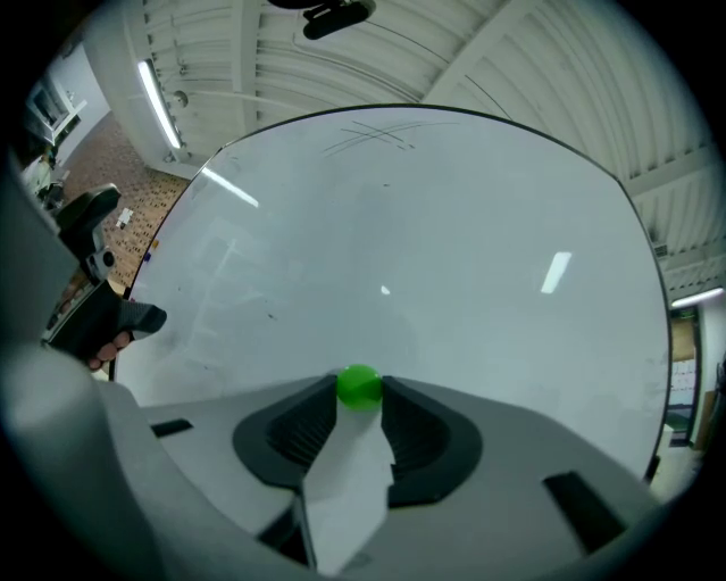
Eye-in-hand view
What's the camera's distance to pixel (x=343, y=357), in millimeters? Leave out the unit.
Answer: 119
If I'm looking through this camera, how far away is pixel (x=348, y=177), in millimeters? Leave out the unit.
Answer: 183
How far back from the lens is the whiteboard at (x=476, y=229), in millimeters? Leave out the unit.
Answer: 134
Does the photo show a green magnet?
Answer: Yes.
